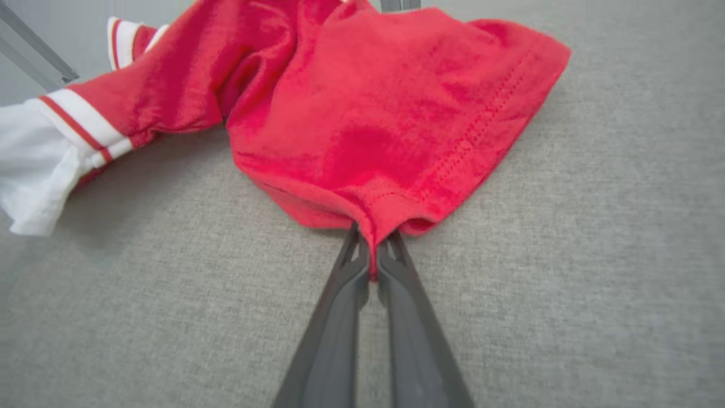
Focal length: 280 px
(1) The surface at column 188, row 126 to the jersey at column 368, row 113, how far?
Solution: ~4.3 in
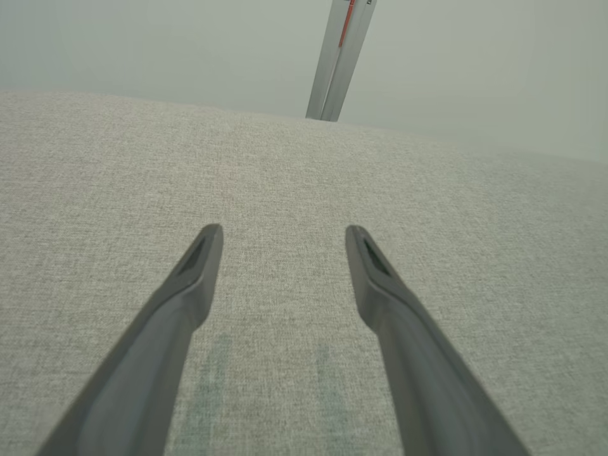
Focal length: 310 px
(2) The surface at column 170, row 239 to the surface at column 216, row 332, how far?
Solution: ~2.5 in
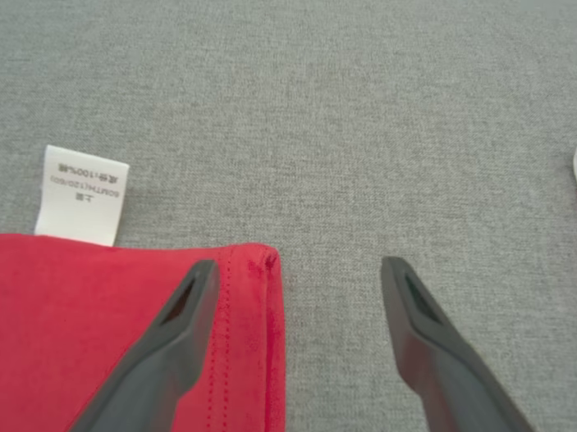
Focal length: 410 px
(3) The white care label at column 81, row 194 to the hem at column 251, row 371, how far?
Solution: ~3.3 in
